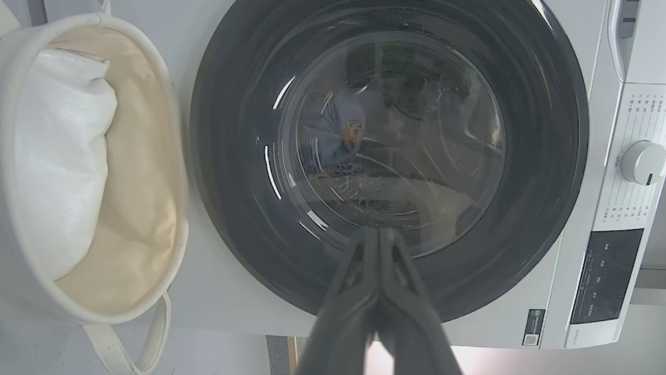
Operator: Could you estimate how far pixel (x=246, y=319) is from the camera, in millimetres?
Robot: 628
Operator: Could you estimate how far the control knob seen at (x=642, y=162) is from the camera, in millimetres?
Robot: 406
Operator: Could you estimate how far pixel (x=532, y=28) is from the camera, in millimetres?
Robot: 377
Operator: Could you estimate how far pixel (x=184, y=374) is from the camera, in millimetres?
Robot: 985
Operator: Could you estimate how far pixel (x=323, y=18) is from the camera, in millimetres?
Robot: 451
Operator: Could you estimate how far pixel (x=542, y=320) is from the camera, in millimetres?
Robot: 522
